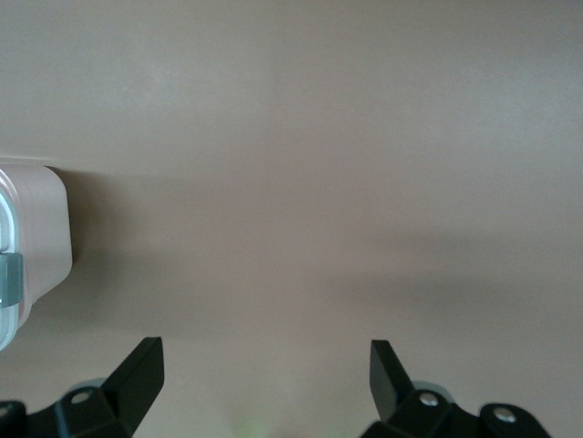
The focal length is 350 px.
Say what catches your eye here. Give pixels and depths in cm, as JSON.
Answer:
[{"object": "box", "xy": [35, 228], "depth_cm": 46.0}]

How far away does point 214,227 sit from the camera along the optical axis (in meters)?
0.563

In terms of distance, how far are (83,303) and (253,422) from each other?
1.207 feet

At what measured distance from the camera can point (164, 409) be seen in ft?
2.090

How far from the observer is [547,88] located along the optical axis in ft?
1.675

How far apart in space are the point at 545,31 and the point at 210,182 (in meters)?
0.530

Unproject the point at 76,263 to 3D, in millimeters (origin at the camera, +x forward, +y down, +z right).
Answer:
(580, 71, -359)

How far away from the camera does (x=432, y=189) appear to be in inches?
21.42

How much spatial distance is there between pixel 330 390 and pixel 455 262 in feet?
1.013

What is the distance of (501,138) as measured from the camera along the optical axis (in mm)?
526

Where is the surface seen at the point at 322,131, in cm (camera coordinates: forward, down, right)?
(52.9, -13.3, 4.2)

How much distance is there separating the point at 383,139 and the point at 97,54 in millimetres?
439

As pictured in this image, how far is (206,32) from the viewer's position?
50.3 centimetres

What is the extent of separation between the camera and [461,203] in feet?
1.797

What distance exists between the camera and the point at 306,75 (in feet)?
1.683

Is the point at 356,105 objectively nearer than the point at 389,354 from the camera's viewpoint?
No

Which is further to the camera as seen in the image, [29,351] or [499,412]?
[29,351]

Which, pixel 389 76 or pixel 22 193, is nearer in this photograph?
pixel 22 193
